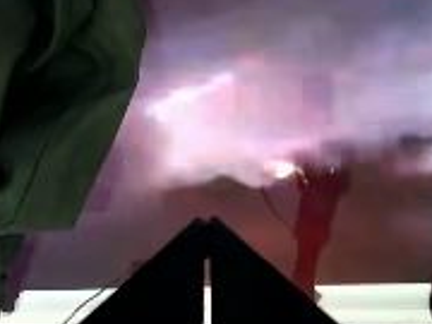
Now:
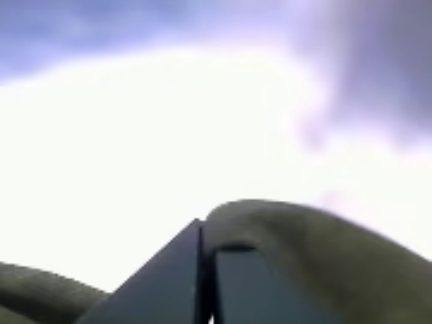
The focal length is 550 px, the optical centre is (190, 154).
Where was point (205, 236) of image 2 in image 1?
on the gripper
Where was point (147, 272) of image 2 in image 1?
on the gripper
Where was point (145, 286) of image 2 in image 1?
on the gripper
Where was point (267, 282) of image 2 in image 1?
on the gripper
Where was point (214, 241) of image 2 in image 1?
on the gripper
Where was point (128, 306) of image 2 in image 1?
on the gripper
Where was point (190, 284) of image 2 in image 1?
on the gripper
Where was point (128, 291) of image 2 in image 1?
on the gripper
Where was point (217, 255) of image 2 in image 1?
on the gripper
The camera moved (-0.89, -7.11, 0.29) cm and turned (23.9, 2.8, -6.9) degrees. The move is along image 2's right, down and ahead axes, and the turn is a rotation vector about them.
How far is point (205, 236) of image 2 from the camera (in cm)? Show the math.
Same point in image 1: it moves with the camera, so can't triangulate
Depth by eye ≈ 15.1 cm
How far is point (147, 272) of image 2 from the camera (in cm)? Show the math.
Same point in image 1: it moves with the camera, so can't triangulate
Depth by eye ≈ 12.6 cm
